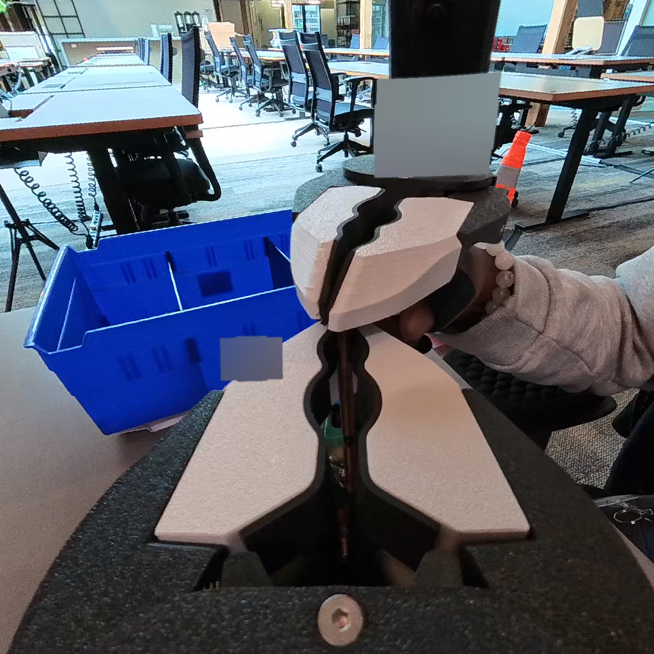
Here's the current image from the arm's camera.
[INFO] the spot at [73, 87] to the spot at [399, 652] straight line (centimeters): 296.4
[INFO] lens-to-spot at [73, 87] distance (centimeters): 228.8
[INFO] the spot at [399, 652] z distance from camera (centimeters): 4.3
[INFO] measured depth of the spot at [523, 531] (centimeters): 6.0
[INFO] depth reading for the spot at [257, 514] (centimeters): 6.5
